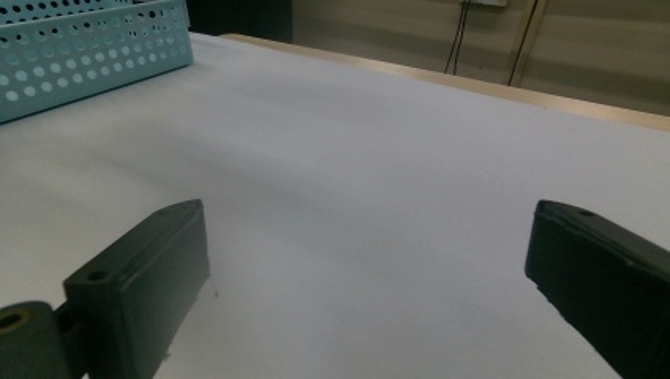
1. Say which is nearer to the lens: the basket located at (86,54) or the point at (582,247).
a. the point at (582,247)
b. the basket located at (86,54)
a
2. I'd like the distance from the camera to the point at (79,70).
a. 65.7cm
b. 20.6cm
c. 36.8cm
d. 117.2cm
c
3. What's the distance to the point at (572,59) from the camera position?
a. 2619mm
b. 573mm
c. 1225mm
c
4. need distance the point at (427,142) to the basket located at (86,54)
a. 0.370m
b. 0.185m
a
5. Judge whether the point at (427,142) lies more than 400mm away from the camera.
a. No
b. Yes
a
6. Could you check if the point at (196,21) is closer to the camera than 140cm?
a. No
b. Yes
b
